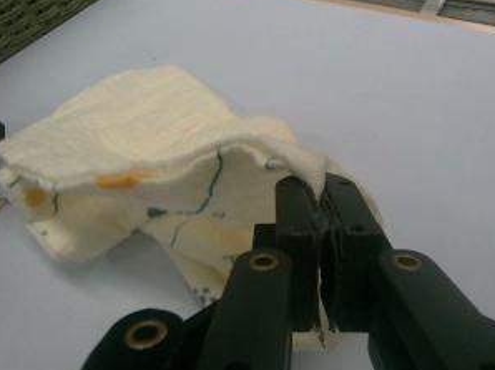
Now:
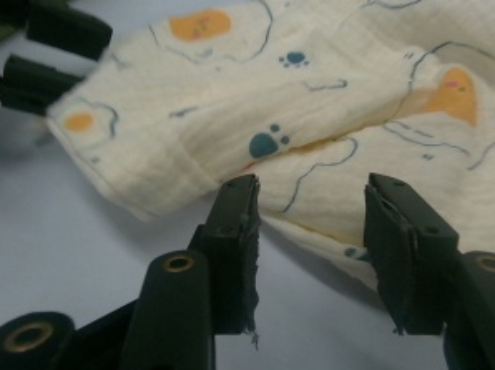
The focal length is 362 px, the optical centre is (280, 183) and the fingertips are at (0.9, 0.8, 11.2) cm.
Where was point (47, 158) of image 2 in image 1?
out of view
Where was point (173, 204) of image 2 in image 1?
[101, 251]
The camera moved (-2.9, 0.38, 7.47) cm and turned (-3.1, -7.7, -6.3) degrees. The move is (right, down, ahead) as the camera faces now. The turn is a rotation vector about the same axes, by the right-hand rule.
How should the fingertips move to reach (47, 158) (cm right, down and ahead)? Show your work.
In image 1: out of view, so can't triangulate
Depth ~ 17.9 cm
Right of the camera ~ -11.7 cm
Down from the camera ~ -1.3 cm
Offset = (right, down, depth) - fingertips = (-11.7, -1.3, 17.9) - (0.9, 0.8, 11.2) = (-12.6, -2.1, 6.7) cm
Between the fingers? no
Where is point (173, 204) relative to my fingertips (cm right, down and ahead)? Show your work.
In image 1: (101, 251)
Lens distortion: too large to triangulate
Depth ~ 13.5 cm
Right of the camera = (x - centre x) * depth / focal length = (173 - 280) * 13.5 / 362 = -4.0 cm
Down from the camera = (y - centre y) * depth / focal length = (204 - 183) * 13.5 / 362 = 0.8 cm
Offset = (right, down, depth) - fingertips = (-4.0, 0.8, 13.5) - (0.9, 0.8, 11.2) = (-4.9, 0.0, 2.3) cm
Between the fingers? no
